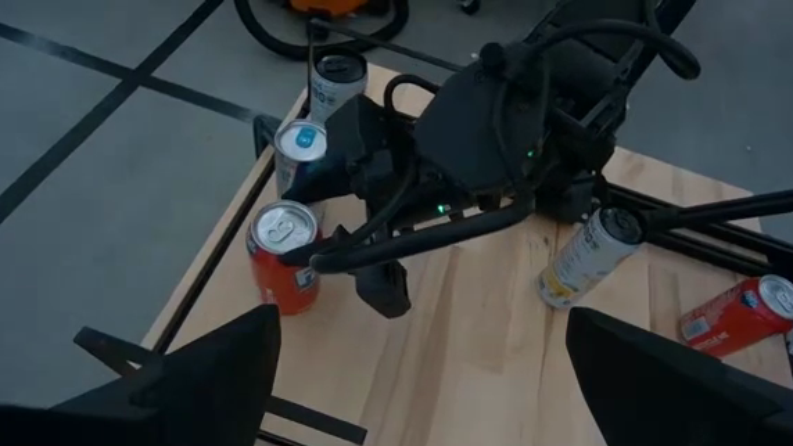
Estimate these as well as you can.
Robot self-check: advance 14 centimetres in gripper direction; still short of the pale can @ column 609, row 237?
Yes.
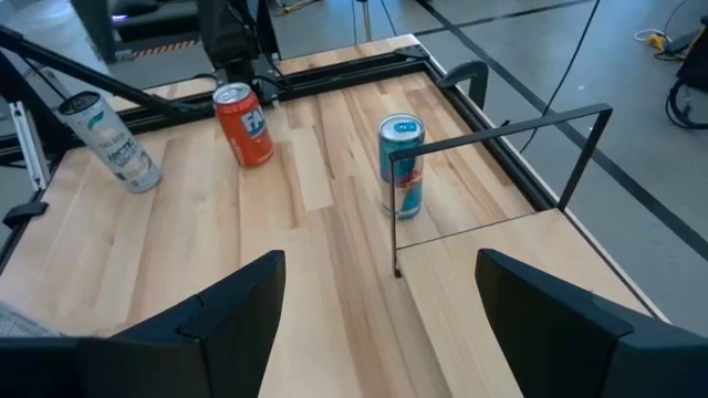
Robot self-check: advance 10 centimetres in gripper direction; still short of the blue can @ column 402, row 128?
Yes.
